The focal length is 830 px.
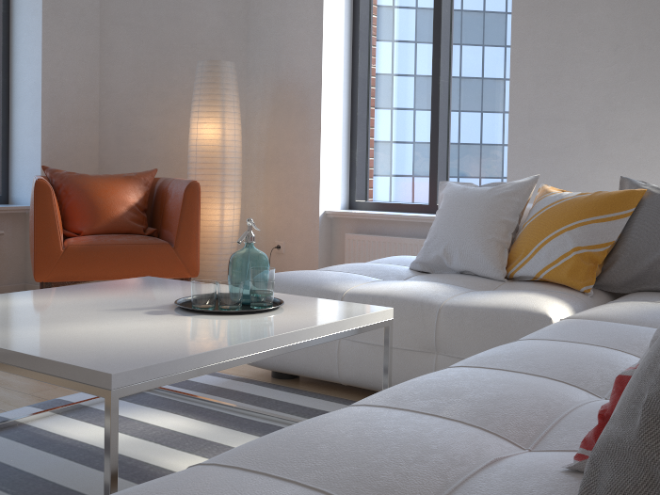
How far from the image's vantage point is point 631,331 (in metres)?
2.29

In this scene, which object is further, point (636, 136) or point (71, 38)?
point (71, 38)

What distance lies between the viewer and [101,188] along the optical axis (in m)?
4.76

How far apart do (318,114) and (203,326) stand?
11.1 ft

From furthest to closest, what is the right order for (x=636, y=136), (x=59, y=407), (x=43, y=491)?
(x=636, y=136) → (x=59, y=407) → (x=43, y=491)

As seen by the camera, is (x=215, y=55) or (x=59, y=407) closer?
(x=59, y=407)

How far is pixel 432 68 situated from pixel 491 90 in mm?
405

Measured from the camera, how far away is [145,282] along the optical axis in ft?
9.89

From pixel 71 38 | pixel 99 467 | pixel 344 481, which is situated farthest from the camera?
pixel 71 38

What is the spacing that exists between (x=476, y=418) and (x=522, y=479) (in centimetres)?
31

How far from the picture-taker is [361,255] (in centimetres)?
533

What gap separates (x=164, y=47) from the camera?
563cm

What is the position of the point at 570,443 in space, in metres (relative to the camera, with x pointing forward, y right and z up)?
(1.41, 0.40, -0.33)

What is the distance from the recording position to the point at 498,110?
5177 mm

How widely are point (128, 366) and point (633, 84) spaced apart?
3.36 meters

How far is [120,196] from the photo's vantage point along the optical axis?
15.7ft

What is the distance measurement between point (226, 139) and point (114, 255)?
1.19m

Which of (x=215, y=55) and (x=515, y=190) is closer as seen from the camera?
(x=515, y=190)

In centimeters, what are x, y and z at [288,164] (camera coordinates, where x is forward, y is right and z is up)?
(557, -28, 56)

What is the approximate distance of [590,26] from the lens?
4.35 metres

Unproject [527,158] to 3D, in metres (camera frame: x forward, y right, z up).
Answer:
(4.60, 1.10, 0.49)

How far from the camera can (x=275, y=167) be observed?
5646 mm

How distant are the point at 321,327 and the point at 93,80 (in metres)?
3.87
